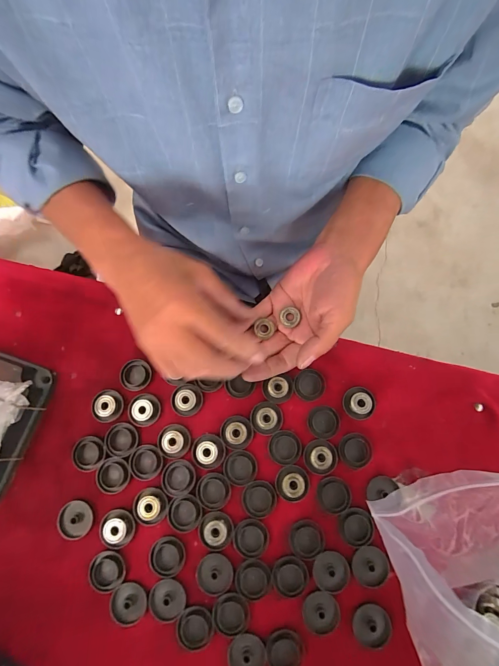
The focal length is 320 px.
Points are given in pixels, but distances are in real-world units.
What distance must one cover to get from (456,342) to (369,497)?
3.153ft

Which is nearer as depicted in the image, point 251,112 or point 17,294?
point 251,112

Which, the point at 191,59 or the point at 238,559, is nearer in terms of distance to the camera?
the point at 191,59

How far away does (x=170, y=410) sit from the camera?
33.1cm

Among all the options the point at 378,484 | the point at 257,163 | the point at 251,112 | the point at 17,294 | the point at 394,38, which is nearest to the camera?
the point at 394,38

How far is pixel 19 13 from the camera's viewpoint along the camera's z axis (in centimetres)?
18.8

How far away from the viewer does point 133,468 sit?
0.318m

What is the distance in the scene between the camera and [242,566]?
29.5 centimetres

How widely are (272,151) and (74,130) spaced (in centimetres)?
16.3

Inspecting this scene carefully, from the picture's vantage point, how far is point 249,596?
11.30 inches

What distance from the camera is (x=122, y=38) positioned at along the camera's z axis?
0.628ft

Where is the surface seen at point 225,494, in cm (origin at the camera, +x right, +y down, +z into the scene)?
(-2.3, 15.7, 30.8)

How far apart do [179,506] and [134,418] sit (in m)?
0.098

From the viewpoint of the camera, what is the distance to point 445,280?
3.631 ft

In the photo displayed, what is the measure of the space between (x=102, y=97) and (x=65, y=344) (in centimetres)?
24.4

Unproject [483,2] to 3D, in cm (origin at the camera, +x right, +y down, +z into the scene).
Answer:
(13.7, -19.3, 18.5)

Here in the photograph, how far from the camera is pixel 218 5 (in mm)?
172

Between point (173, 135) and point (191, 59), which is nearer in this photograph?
point (191, 59)

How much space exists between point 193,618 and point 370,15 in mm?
470

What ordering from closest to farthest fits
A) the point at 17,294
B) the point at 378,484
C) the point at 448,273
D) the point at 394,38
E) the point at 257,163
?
the point at 394,38 → the point at 257,163 → the point at 378,484 → the point at 17,294 → the point at 448,273

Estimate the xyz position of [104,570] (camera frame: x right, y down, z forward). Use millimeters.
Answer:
(-137, 224, 298)

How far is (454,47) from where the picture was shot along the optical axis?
0.685 feet

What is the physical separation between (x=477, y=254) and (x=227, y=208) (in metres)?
1.121
